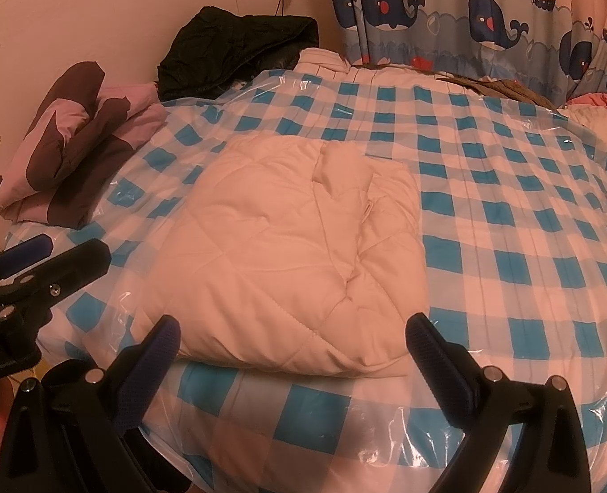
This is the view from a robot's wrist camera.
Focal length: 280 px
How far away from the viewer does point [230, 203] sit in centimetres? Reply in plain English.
It's roughly 25.3 centimetres from the lens.
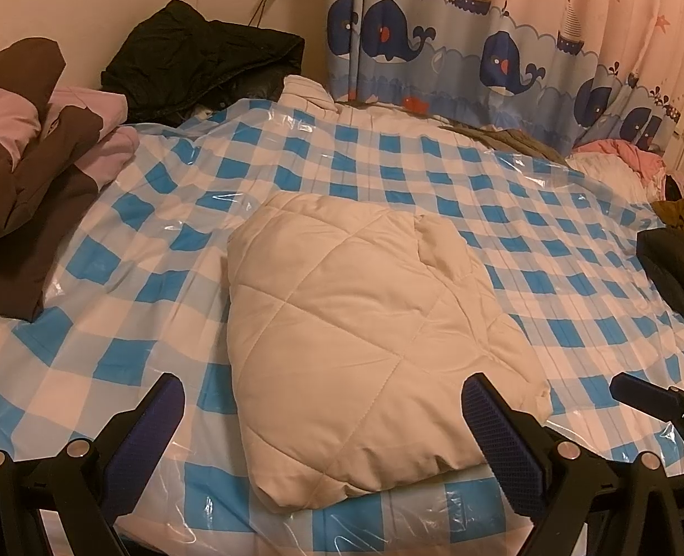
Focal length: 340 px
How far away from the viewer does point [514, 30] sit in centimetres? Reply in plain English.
It's roughly 82.6 centimetres from the lens.
